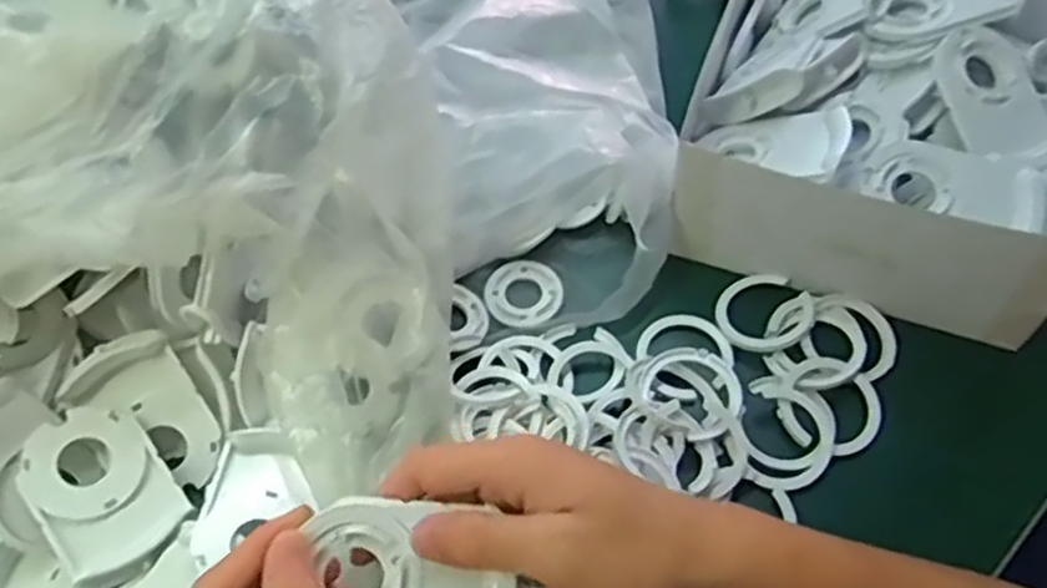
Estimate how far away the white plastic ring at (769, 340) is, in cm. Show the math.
Edges: (714, 313), (814, 313)
Physical span ≈ 5.5 cm
Apparent span = 814 - 714 = 100 px
Focal length ≈ 850 px
Distance from the camera = focal length * physical span / apparent span = 850 * 5.5 / 100 = 46.8 cm
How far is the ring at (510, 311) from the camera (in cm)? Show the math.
Edges: (483, 294), (563, 294)
Physical span ≈ 4.6 cm
Apparent span = 563 - 483 = 80 px
Distance from the camera = focal length * physical span / apparent span = 850 * 4.6 / 80 = 48.9 cm
